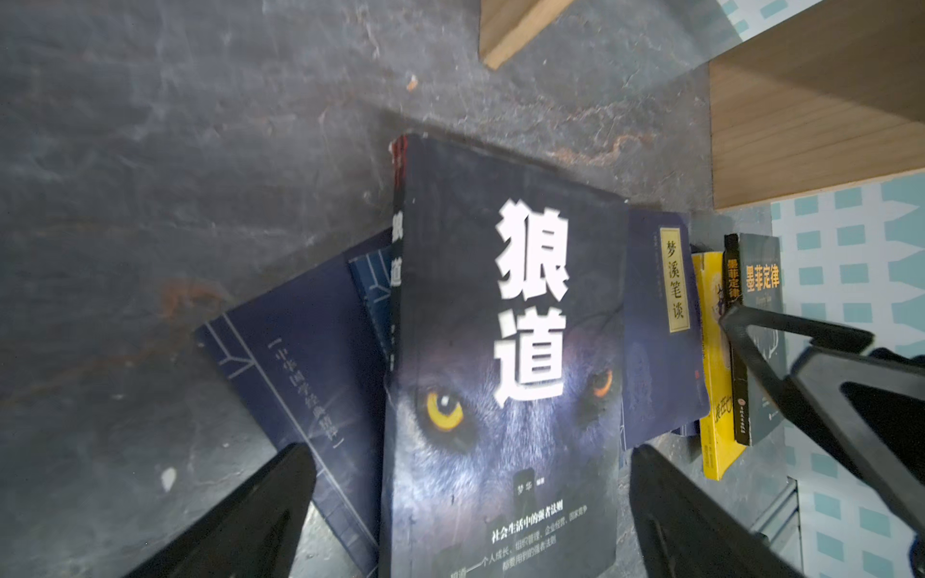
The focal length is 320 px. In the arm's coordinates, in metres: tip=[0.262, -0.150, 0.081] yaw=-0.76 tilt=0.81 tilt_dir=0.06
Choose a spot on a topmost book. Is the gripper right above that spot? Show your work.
Topmost book: at (506, 388)
Spot straight below the gripper: (404, 426)
Offset right in the image ≈ 0.052 m
Offset up in the image ≈ 0.008 m
Image right, in the arm's axes = (cos(yaw), sin(yaw)) = (cos(-0.76), sin(-0.76)) = (0.725, -0.689)
Image up, in the arm's axes = (-sin(yaw), cos(yaw)) = (0.689, 0.725)
Move = offset right · image right + offset up · image up = 0.052 · (0.725, -0.689) + 0.008 · (0.689, 0.725) = (0.043, -0.030) m
Goal = tip + move = (0.262, -0.150) + (0.043, -0.030) = (0.305, -0.180) m
Distance to move = √(0.043² + (-0.030)²) = 0.052 m
Lined up (within 0.02 m)? 0.052 ≥ 0.02, so no
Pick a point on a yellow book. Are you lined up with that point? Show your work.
Yellow book: at (724, 450)
Spot straight below the gripper: (404, 426)
Offset right in the image ≈ 0.358 m
Offset up in the image ≈ -0.093 m
Image right, in the arm's axes = (cos(yaw), sin(yaw)) = (cos(-0.76), sin(-0.76)) = (0.725, -0.689)
Image up, in the arm's axes = (-sin(yaw), cos(yaw)) = (0.689, 0.725)
Move = offset right · image right + offset up · image up = 0.358 · (0.725, -0.689) + (-0.093) · (0.689, 0.725) = (0.195, -0.314) m
Goal = tip + move = (0.262, -0.150) + (0.195, -0.314) = (0.457, -0.464) m
Distance to move = √(0.195² + (-0.314)²) = 0.370 m
Lined up (within 0.02 m)? 0.370 ≥ 0.02, so no
